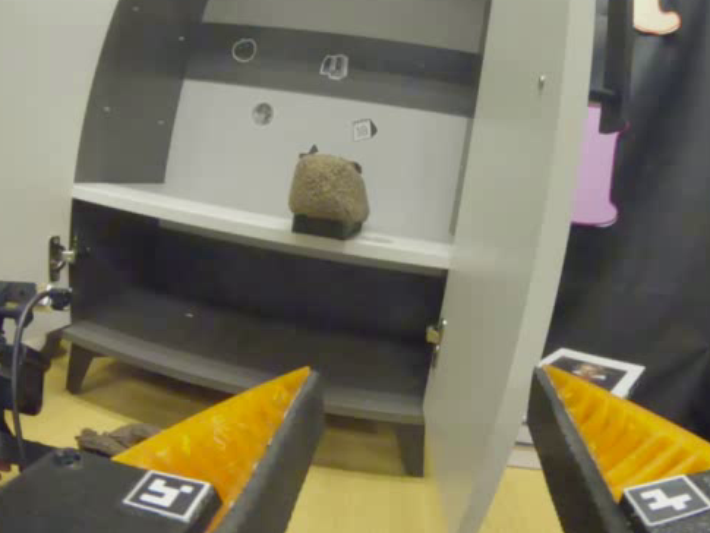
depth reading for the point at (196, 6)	649 millimetres
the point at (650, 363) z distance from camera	990 millimetres
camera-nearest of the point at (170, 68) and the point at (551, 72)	the point at (551, 72)
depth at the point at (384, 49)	674 millimetres
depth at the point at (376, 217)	736 millimetres
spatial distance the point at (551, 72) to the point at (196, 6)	694 millimetres
